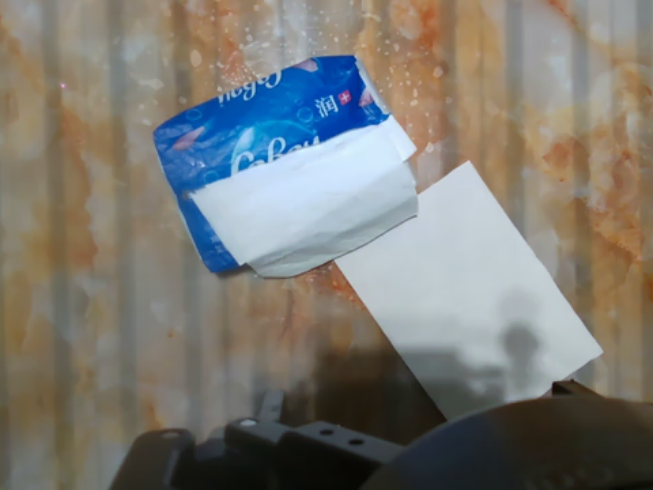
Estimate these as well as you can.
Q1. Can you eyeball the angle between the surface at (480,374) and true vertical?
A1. 89°.

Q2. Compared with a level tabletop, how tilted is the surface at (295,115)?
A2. 16°.

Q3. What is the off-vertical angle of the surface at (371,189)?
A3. 79°.

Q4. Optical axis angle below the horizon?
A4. 88°.

